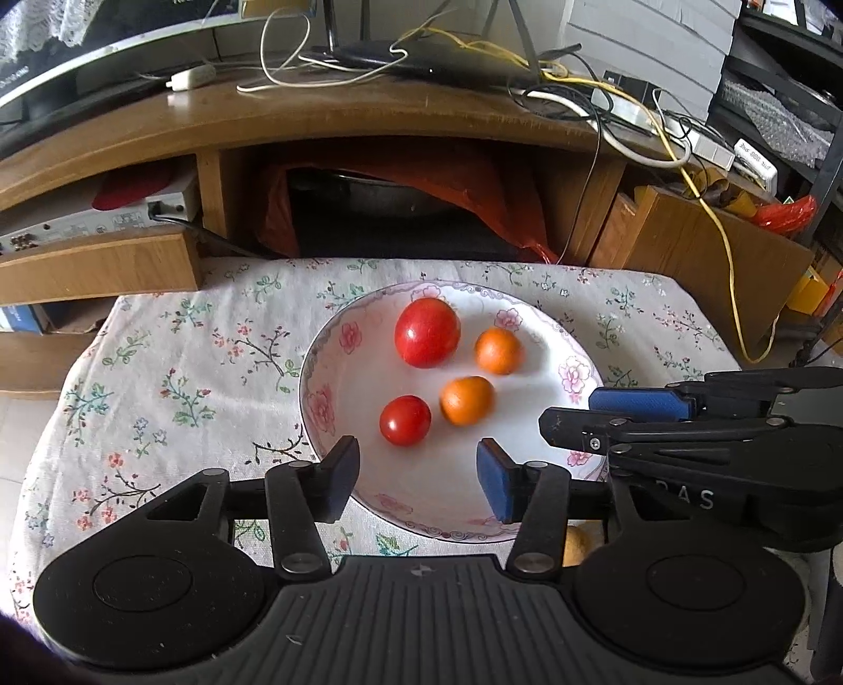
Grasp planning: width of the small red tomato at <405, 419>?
2.8 cm

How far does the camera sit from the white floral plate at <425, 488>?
20.4 cm

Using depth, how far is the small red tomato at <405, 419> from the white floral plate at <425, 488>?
4.0 cm

